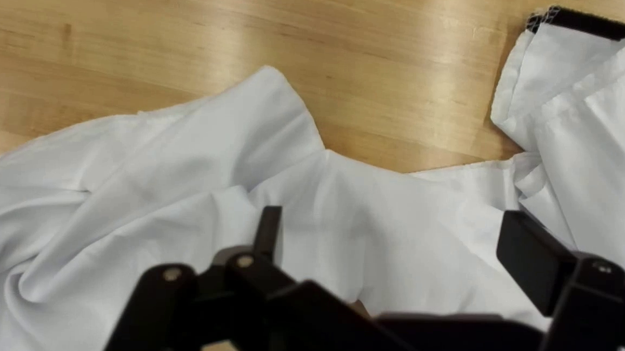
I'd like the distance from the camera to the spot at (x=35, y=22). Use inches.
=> 10.6
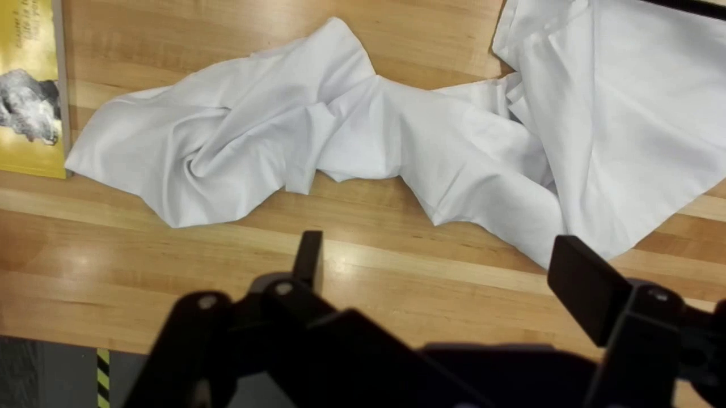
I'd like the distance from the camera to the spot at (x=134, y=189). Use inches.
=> 17.5
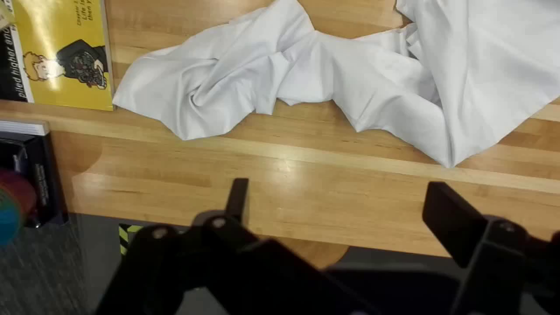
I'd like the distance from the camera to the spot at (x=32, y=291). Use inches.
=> 79.4
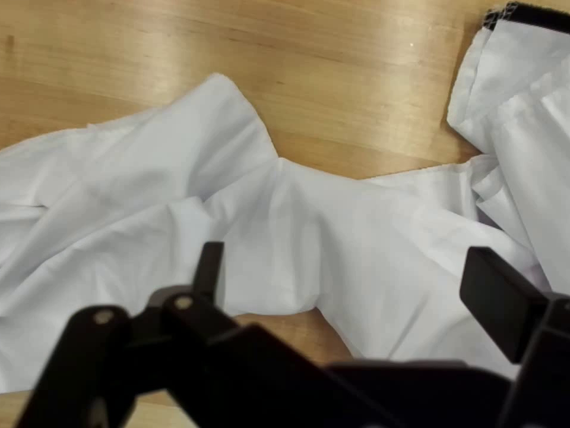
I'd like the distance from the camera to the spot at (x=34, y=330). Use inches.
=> 10.9
